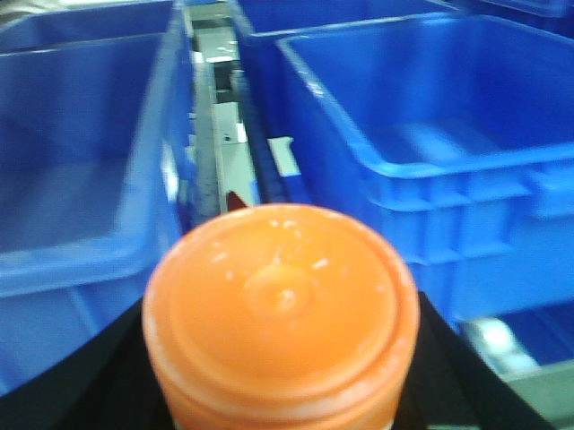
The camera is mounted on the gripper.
In this image, the depth of the point at (188, 253) is roughly 93 mm.
Out of the point at (143, 19) and the point at (498, 359), the one further from the camera is the point at (143, 19).
The nearer to the camera, of the point at (565, 93) and the point at (61, 149), is the point at (565, 93).
A string stretched from the point at (61, 149) to the point at (113, 160) would measure 73 mm.
From the viewpoint of this photo, the point at (113, 160) is 656 mm away.
Relative to the camera, the point at (408, 98) sits at a depth of 686 mm.
The 3D distance between the point at (408, 98) and the point at (565, 93) comes to 219 mm.
The 3D distance between the point at (498, 359) and the point at (188, 253) comes to 349 mm.
